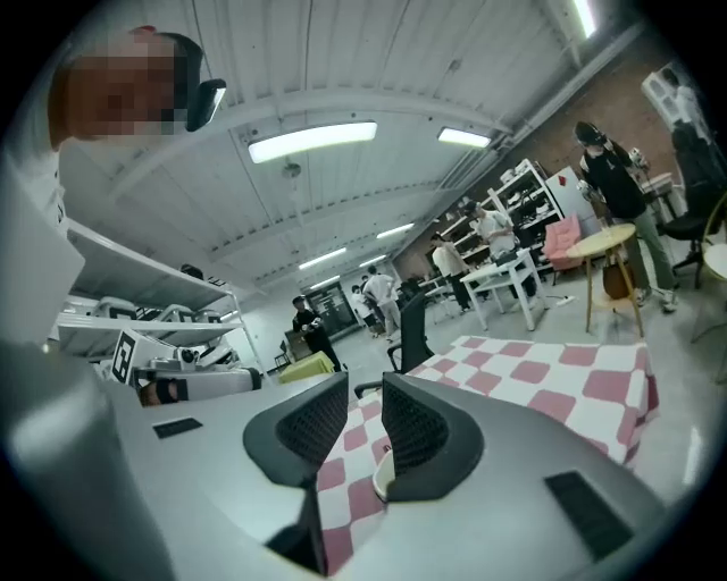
Q: how far between pixel (329, 156) and pixel (283, 292)
Measure in metres.
A: 4.05 metres
Q: What's the depth of pixel (389, 218) in this frame (metres)?
A: 4.41 metres
Q: What's the z-distance of pixel (364, 348) from the camera (metres)?
A: 4.11 metres
Q: Check the photo: how much farther is pixel (366, 353) than pixel (273, 157) (metres)?
A: 2.54 metres
